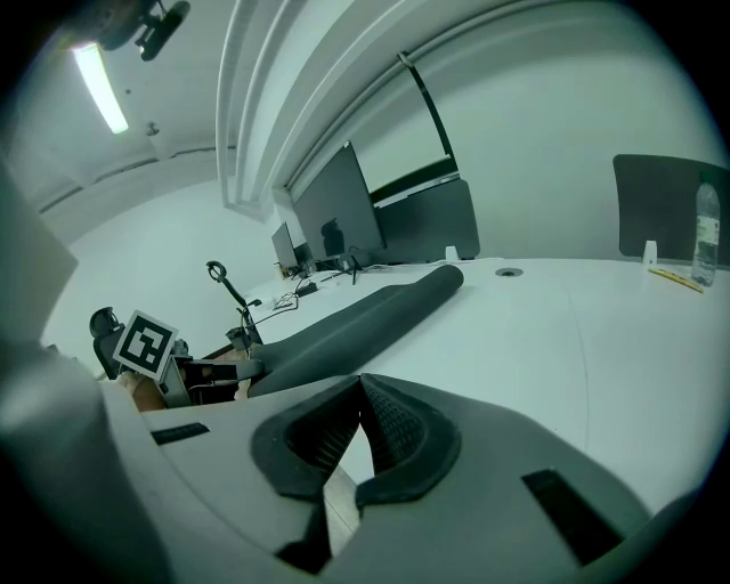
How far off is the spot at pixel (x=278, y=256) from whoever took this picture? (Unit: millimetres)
The spot at pixel (x=278, y=256) sits about 1658 mm away.
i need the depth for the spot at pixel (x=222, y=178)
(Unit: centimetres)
I'd say 131.4 cm.
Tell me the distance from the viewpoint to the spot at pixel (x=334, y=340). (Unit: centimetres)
Somewhere near 23.3 cm.
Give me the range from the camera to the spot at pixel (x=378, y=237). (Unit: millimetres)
I'd estimate 532 mm.
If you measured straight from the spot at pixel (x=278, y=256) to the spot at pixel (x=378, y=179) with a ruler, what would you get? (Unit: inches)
About 49.4 in, straight-line.
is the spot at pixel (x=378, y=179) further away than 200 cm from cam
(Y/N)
N
